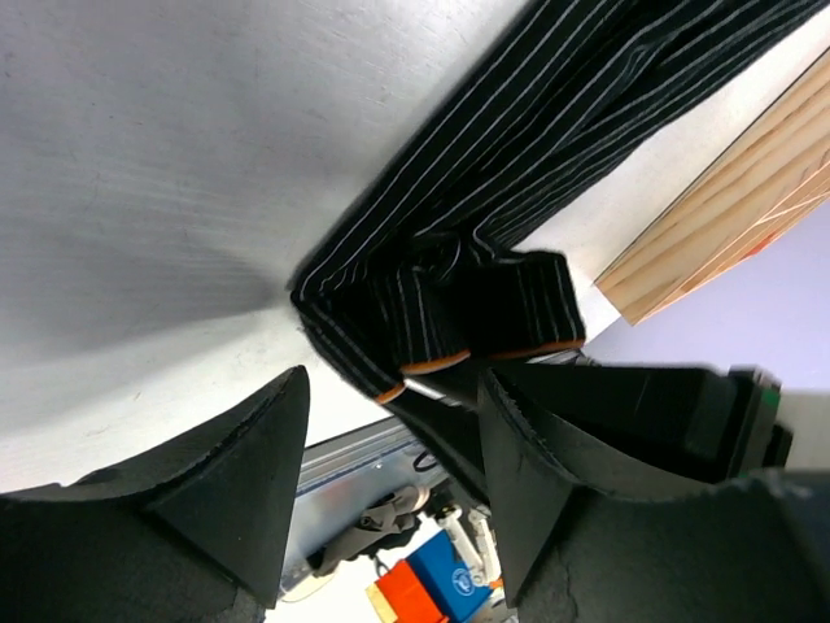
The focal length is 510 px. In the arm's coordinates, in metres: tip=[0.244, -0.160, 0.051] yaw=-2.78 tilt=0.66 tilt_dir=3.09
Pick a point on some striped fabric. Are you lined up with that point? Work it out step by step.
Striped fabric: pixel (416, 286)
Spot straight below the gripper: (342, 301)
Gap right in the picture: about 0.020 m
Gap up in the picture: about 0.007 m
Picture right, in the arm's axes = (cos(yaw), sin(yaw)) = (cos(-2.78), sin(-2.78)) = (-0.935, -0.354)
Picture up, in the arm's axes = (-sin(yaw), cos(yaw)) = (0.354, -0.935)
Move = gap right * picture right + gap up * picture up = 0.020 * (-0.935, -0.354) + 0.007 * (0.354, -0.935) = (-0.016, -0.014) m
New position = tip + move = (0.244, -0.160) + (-0.016, -0.014) = (0.228, -0.174) m
Distance to move = sqrt((-0.016)^2 + (-0.014)^2) = 0.021 m
Lined up (within 0.02 m)? 0.021 >= 0.02, so no
